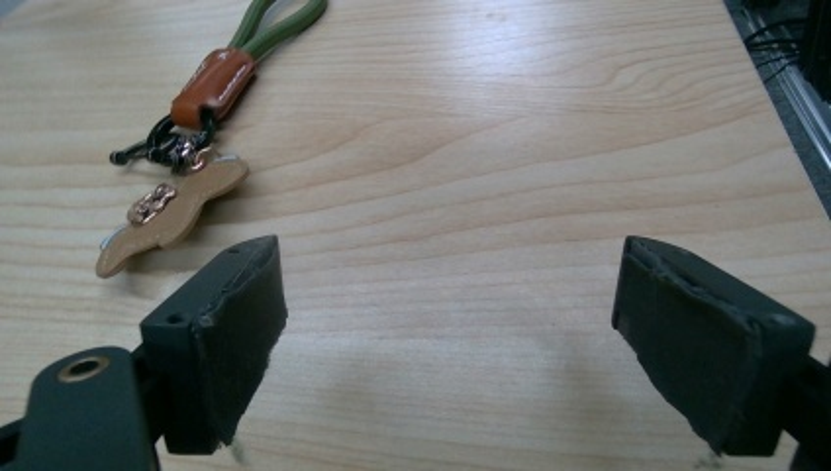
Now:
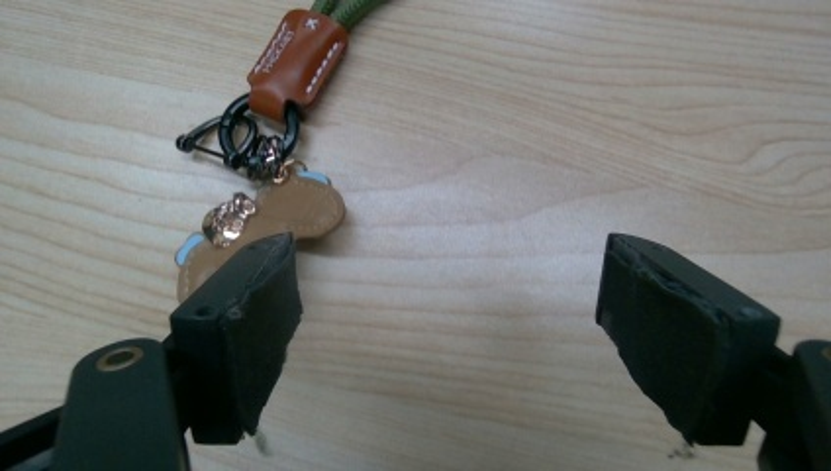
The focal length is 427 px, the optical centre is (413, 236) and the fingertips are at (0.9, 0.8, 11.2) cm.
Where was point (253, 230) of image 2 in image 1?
[172, 208]
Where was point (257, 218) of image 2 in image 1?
[176, 199]
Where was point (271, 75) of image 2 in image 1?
[190, 95]
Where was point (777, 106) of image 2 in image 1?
[623, 43]
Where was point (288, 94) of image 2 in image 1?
[201, 102]
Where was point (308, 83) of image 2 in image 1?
[220, 94]
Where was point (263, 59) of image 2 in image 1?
[185, 88]
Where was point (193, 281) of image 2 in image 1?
[111, 260]
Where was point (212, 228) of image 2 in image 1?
[134, 213]
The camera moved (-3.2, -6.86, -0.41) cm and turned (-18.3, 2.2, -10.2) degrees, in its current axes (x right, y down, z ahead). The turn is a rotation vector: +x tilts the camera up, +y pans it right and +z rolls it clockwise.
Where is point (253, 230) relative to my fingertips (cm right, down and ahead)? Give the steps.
Same point in image 1: (172, 208)
Lens distortion: small
Corrected for the turn = (172, 208) rotated by (18.3, -2.2, 10.2) degrees = (148, 10)
Shift in y = 10 - 230 = -220 px
Pixels from centre = 10 - 236 = -226 px
Depth = (focal length · move down - pixels from centre · move ahead) / shift = (427 · (-6.86) - (-226) · (-0.41)) / (-220) = (-2929.22 - 92.66) / (-220) = -3021.88 / (-220) = 13.7 cm
Right of the camera = (x - centre x) · depth / focal length = (253 - 413) · 13.7 / 427 = -5.1 cm
Down from the camera = (y - centre y) · depth / focal length = (230 - 236) · 13.7 / 427 = -0.2 cm
From the fingertips = (right, down, depth) - fingertips = (-5.1, -0.2, 13.7) - (0.9, 0.8, 11.2) = (-6.0, -1.0, 2.5) cm
Would closing now pinch that exact spot? no
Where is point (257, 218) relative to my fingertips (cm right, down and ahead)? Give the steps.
Same point in image 1: (176, 199)
Lens distortion: small
Corrected for the turn = (176, 199) rotated by (18.3, -2.2, 10.2) degrees = (153, 0)
Shift in y = 0 - 218 = -218 px
Pixels from centre = 0 - 236 = -236 px
Depth = (focal length · move down - pixels from centre · move ahead) / shift = (427 · (-6.86) - (-236) · (-0.41)) / (-218) = (-2929.22 - 96.76) / (-218) = -3025.98 / (-218) = 13.9 cm
Right of the camera = (x - centre x) · depth / focal length = (257 - 413) · 13.9 / 427 = -5.1 cm
Down from the camera = (y - centre y) · depth / focal length = (218 - 236) · 13.9 / 427 = -0.6 cm
From the fingertips = (right, down, depth) - fingertips = (-5.1, -0.6, 13.9) - (0.9, 0.8, 11.2) = (-6.0, -1.4, 2.7) cm
Would closing now pinch that exact spot? no
